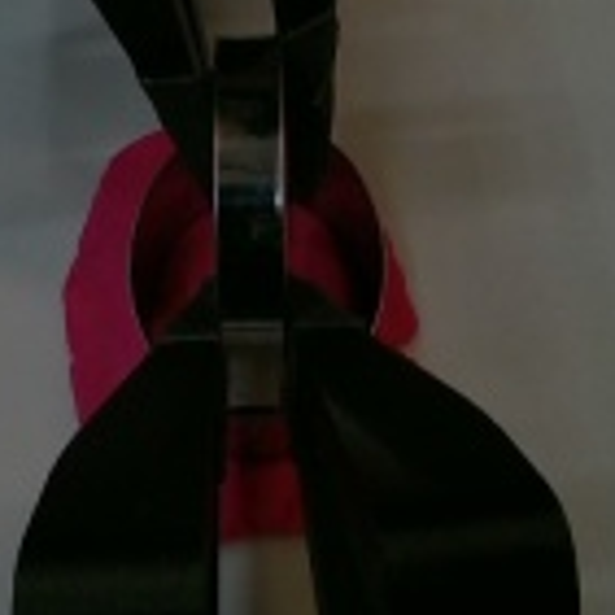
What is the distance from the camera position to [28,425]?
0.465ft

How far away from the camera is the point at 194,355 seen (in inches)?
4.27

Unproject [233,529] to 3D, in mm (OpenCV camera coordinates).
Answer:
(-15, 32, 133)

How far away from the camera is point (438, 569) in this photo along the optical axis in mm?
75

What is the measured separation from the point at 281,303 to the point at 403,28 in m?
0.091

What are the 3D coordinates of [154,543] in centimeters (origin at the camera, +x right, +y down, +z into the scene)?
(-1.7, 1.9, 7.4)

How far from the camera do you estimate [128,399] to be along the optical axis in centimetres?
10.3

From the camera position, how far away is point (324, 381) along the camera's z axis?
10.6 cm

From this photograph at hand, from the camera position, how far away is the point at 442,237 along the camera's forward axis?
0.521 ft

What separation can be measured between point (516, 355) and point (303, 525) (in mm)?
55

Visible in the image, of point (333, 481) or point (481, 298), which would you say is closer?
point (333, 481)

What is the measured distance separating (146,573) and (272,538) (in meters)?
0.067

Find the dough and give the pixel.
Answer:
(119,294)

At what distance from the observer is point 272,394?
0.363 feet

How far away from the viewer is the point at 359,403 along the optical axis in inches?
3.98

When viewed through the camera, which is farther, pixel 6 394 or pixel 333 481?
pixel 6 394
